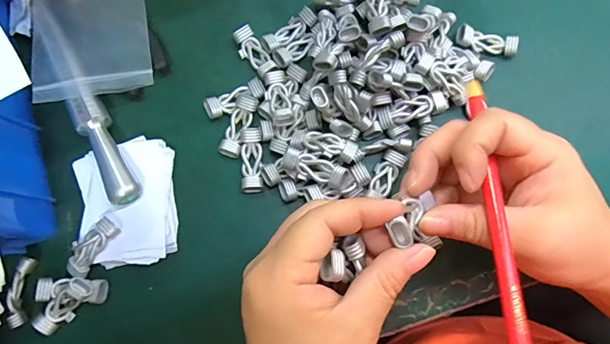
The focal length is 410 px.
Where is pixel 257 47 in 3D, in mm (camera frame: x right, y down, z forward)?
(-36, -94, 313)

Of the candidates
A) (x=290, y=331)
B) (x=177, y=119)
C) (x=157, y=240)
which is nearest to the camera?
(x=290, y=331)

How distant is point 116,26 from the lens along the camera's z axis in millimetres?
313

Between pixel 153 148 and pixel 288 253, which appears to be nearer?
pixel 288 253

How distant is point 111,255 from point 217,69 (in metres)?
0.155

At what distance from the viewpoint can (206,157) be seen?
299 mm

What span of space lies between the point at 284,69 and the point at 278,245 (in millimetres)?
160

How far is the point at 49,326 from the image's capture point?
0.272 metres

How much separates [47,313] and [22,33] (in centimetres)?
20.4

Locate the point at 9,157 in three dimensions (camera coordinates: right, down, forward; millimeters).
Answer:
(-189, -10, 264)

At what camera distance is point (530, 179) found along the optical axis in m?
0.210

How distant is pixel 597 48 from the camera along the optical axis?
0.314 meters

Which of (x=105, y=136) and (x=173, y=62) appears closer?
(x=105, y=136)

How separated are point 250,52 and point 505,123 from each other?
19.0cm

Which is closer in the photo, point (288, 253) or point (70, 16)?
point (288, 253)

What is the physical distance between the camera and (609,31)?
0.316m

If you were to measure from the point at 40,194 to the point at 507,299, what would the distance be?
29.3 centimetres

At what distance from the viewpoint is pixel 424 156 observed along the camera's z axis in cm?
22.2

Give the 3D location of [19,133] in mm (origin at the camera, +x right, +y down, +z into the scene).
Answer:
(-194, -26, 281)

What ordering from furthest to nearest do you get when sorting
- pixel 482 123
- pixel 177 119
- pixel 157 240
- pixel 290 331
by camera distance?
pixel 177 119 → pixel 157 240 → pixel 482 123 → pixel 290 331

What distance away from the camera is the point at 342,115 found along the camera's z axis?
293 mm

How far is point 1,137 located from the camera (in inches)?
10.31

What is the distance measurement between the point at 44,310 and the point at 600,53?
0.437 m
